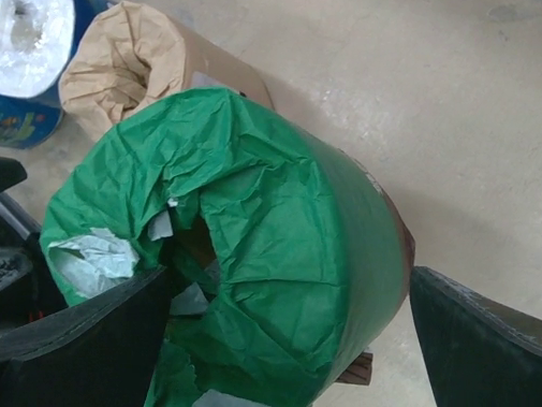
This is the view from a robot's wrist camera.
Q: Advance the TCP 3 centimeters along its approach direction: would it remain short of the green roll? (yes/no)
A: no
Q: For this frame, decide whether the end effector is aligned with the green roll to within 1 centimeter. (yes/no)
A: no
